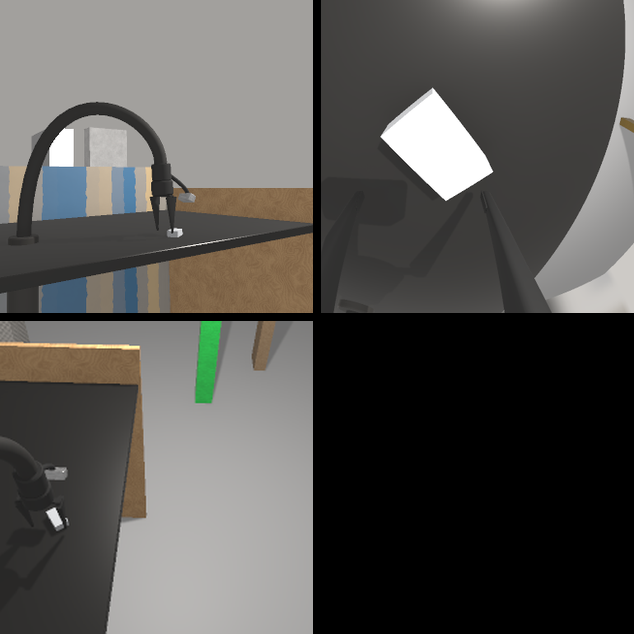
Question: Now find how far the spot at pixel (468, 86) is from the block seen at (437, 146). Tell me briefly.
Answer: Close to 3.9 cm.

Question: camera to the spot at pixel (390, 6) distance pls
Tell me briefly.
Answer: About 7.0 cm.

Question: Looking at this photo, is the spot at pixel (612, 203) or the spot at pixel (468, 86) farther from where the picture was taken? Answer in a sentence.
Answer: It would be the spot at pixel (612, 203).

Question: Identify the one closer to the camera: the spot at pixel (346, 262) or the spot at pixel (518, 135). Answer in a sentence.
Answer: I'd say the spot at pixel (518, 135).

Question: When you look at this photo, can you tell me which of the two, the spot at pixel (485, 13) or the spot at pixel (546, 175), is positioned farther away from the camera that took it? Answer in a sentence.
Answer: The spot at pixel (546, 175), it's more distant.

Question: Estimate depth: the block seen at (437, 146). Tell me briefly.
Answer: About 9.5 cm.

Question: Using depth, how far is the spot at pixel (612, 203) from the spot at pixel (346, 262)? Tell me briefly.
Answer: 234.2 cm or so.

